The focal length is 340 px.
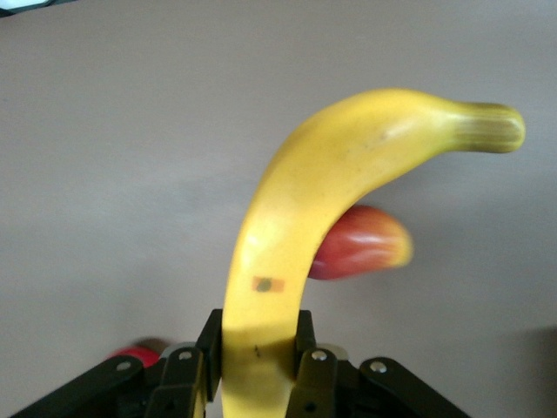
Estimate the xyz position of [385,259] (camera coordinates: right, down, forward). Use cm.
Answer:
(9.2, 4.1, 29.7)

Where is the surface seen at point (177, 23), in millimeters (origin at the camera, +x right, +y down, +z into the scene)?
(-103, -187, 332)

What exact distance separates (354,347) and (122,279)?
0.830ft

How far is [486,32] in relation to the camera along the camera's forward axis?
31.5cm

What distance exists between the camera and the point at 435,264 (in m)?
0.34

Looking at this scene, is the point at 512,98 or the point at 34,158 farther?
the point at 34,158

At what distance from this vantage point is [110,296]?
356 millimetres

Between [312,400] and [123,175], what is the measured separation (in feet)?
1.05

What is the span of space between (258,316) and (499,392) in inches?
13.65

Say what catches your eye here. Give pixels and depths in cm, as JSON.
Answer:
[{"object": "banana", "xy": [300, 226], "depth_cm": 12.0}]

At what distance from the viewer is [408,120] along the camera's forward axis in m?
0.12

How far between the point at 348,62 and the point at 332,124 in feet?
0.79

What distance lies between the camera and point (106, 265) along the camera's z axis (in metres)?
0.35

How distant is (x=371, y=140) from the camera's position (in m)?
0.11

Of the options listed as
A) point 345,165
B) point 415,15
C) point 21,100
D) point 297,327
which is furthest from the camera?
point 21,100

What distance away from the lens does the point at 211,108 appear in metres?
0.34

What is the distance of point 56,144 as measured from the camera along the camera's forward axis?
0.35 m

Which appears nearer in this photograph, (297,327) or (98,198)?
(297,327)
